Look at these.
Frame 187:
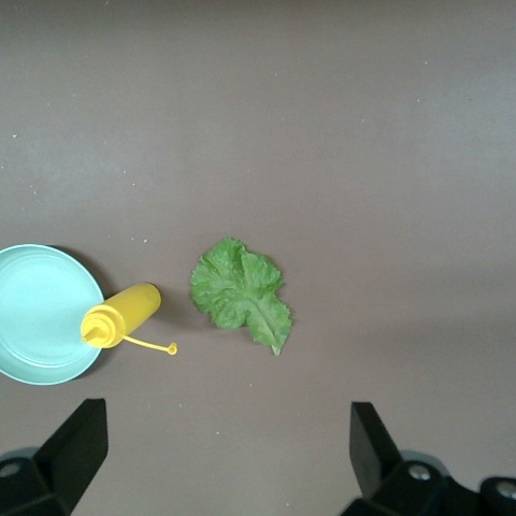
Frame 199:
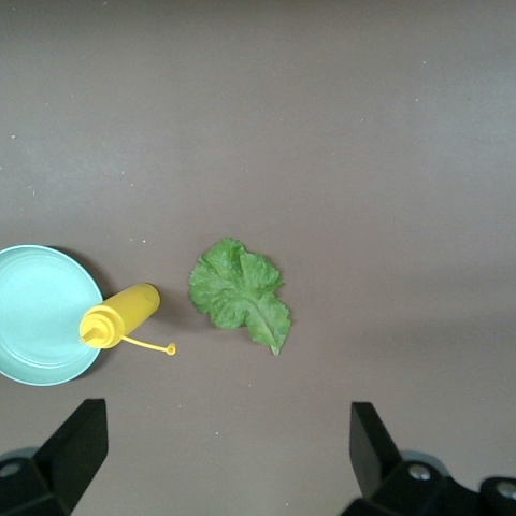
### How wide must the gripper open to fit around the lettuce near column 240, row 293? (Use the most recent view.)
14.5 centimeters

